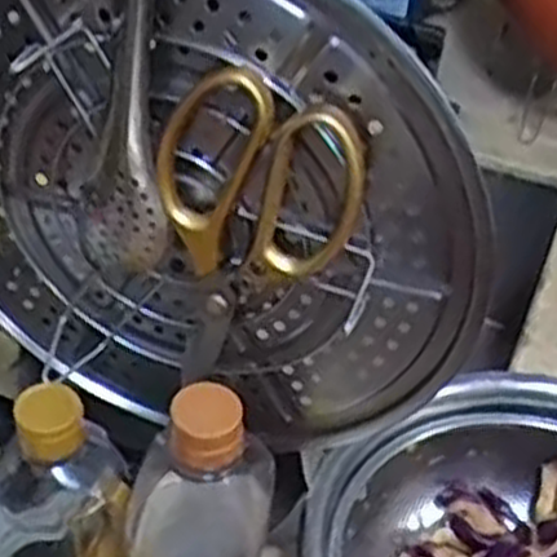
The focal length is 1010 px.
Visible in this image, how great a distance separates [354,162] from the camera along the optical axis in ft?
1.42

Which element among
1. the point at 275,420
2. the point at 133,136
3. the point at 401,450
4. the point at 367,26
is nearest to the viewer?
the point at 367,26

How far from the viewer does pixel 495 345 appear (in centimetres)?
130.3

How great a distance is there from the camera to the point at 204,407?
449 mm

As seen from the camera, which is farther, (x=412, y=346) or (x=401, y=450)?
(x=401, y=450)

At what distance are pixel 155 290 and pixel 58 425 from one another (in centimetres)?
8.9

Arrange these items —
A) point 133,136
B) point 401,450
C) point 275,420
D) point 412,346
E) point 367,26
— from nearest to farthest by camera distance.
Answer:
1. point 367,26
2. point 133,136
3. point 412,346
4. point 275,420
5. point 401,450

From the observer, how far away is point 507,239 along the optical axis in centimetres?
121.0

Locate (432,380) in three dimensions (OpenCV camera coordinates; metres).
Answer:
(0.083, 0.055, 0.546)

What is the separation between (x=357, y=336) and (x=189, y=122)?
0.446 ft

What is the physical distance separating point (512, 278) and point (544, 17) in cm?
31.3

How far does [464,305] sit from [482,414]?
0.25 m

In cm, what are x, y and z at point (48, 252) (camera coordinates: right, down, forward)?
(-12.5, -1.4, 54.9)

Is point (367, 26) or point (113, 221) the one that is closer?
point (367, 26)

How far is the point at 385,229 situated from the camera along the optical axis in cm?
47.5

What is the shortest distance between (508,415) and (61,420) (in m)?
0.35

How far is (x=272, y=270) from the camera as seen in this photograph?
0.48 m

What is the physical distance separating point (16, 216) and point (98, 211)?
0.07 meters

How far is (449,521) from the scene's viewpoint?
0.70 metres

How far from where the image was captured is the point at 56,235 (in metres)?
0.54

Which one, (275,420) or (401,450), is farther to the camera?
(401,450)

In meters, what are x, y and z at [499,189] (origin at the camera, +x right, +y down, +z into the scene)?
(0.255, -0.103, 1.183)

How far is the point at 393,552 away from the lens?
2.290ft
